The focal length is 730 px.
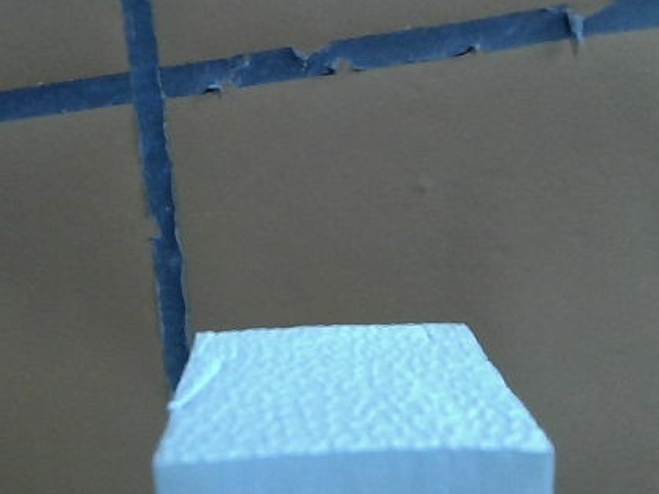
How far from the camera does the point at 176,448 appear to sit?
0.088m

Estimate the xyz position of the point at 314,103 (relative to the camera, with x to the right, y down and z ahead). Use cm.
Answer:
(-0.4, -4.3, 21.7)

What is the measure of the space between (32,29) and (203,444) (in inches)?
7.18

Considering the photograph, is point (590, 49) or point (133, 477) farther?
point (133, 477)

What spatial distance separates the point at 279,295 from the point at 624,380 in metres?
0.101

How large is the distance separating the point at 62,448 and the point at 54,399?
16mm

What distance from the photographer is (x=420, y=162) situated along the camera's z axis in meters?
0.215

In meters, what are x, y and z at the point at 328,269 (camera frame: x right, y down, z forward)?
(0.000, 0.007, 0.220)

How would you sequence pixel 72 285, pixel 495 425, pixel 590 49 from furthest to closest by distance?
pixel 72 285 > pixel 590 49 > pixel 495 425

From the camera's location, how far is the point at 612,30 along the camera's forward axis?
0.207m

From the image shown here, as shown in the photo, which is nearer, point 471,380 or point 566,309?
point 471,380

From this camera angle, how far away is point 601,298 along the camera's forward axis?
0.213 metres

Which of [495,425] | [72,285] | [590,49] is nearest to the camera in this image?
[495,425]

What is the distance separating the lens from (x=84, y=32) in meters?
0.222

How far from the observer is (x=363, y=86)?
215mm

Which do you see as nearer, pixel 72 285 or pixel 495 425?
pixel 495 425

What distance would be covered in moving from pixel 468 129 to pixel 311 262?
2.37 inches

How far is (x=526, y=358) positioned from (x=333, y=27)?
0.365ft

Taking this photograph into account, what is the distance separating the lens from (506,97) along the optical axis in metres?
0.211

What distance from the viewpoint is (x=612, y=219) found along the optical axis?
0.693 ft

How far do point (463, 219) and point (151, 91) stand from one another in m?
0.102

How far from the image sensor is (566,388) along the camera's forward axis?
21.6cm

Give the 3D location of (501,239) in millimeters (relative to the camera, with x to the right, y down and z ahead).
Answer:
(49, -2, 215)
